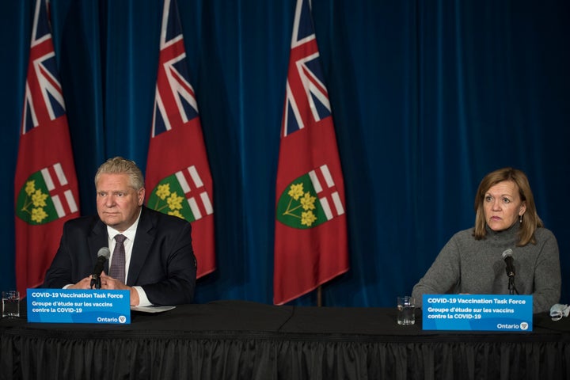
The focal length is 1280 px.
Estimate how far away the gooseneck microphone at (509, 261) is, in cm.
486.7
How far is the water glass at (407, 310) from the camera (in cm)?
481.6
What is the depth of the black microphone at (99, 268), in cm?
495.3
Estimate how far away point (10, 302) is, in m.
5.141
